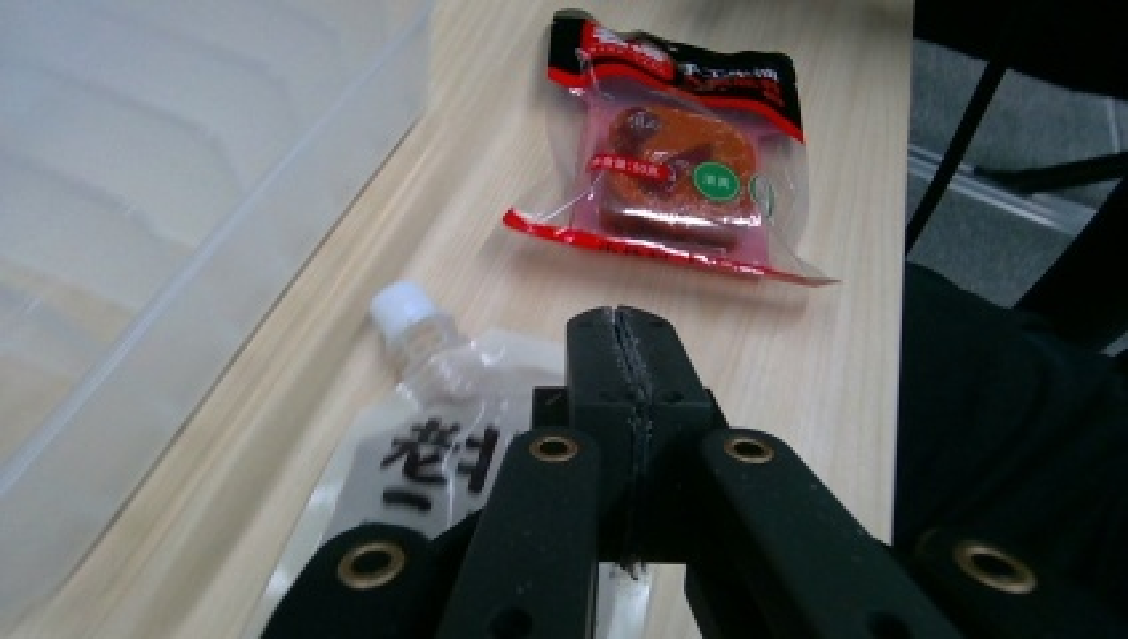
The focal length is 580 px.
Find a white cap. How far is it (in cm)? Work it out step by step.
Location: (400, 307)
Edge pixels: (377, 321), (425, 293)
Size in the image = √((425 − 377)² + (321 − 293)²) = 56 px
Real size ≈ 1.6 cm
Depth = focal length × real size ÷ size in the image = 580 × 1.6 ÷ 56 = 16.6 cm
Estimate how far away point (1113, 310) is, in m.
0.327
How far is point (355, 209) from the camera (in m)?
0.208
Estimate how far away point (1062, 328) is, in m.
0.342
